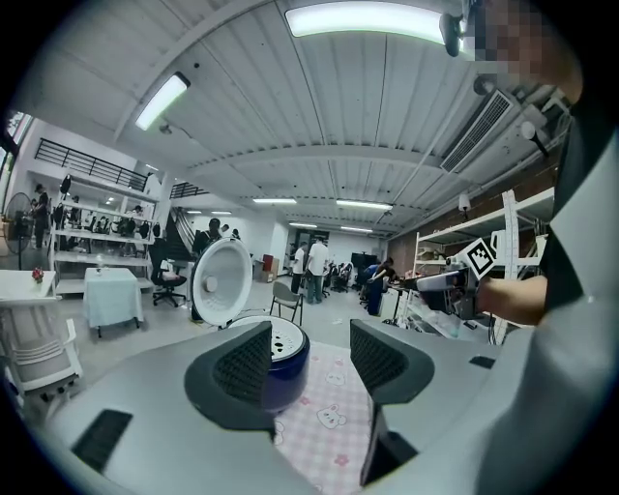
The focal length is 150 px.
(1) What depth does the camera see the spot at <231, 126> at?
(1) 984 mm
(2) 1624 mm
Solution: (2) 1624 mm
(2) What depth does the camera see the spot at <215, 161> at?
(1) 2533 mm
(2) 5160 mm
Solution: (1) 2533 mm
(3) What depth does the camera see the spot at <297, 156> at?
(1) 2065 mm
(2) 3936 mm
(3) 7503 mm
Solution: (1) 2065 mm
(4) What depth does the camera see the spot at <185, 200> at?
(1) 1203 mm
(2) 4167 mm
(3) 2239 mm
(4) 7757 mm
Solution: (2) 4167 mm
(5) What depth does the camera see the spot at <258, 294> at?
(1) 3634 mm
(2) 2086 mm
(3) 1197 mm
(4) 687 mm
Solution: (1) 3634 mm
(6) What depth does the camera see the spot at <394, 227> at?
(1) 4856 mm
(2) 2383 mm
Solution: (1) 4856 mm
